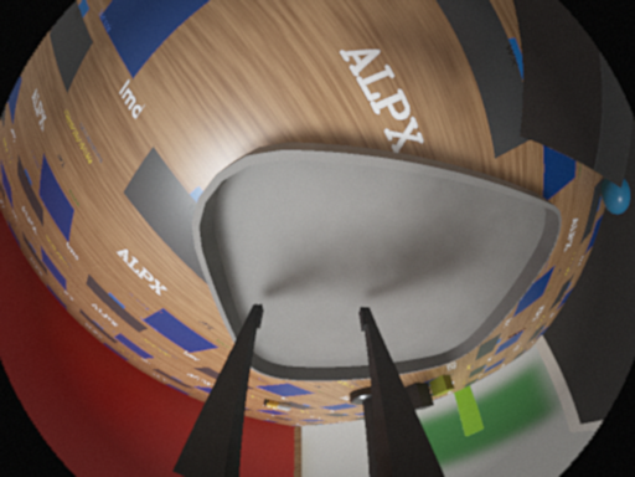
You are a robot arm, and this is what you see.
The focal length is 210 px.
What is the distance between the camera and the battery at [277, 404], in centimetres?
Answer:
Roughly 35.4 cm.
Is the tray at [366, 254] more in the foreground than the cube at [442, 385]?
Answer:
Yes.
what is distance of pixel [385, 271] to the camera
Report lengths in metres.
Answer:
The camera is 0.137 m from pixel [385, 271].
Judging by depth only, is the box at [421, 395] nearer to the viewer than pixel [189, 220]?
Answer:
No.
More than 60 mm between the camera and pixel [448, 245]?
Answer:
Yes.
